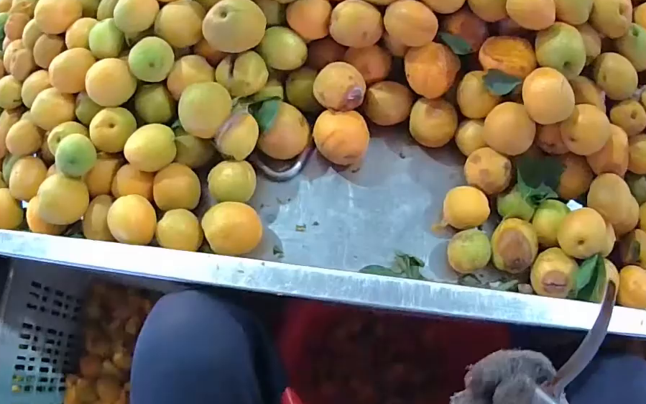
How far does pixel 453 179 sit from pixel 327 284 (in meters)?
0.19

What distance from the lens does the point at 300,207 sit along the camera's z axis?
42.9 cm

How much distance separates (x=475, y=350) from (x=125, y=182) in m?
0.62

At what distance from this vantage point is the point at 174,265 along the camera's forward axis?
0.36m

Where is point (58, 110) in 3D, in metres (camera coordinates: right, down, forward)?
(-0.276, -0.109, 0.405)

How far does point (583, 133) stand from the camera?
0.35 meters

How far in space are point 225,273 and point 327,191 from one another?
0.455 ft

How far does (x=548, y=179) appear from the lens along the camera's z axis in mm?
408

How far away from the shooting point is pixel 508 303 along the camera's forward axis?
1.099ft

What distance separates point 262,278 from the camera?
1.137 feet

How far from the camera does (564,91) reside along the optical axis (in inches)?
13.23

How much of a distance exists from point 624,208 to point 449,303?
0.671 ft

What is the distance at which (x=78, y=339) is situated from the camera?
74.3 centimetres

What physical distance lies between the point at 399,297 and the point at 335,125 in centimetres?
16.9

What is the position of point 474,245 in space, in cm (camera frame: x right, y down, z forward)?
(13.4, 3.6, 37.6)

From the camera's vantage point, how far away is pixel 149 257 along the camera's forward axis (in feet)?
1.18

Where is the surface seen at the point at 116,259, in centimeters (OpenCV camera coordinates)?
(-18.3, 4.6, 36.0)
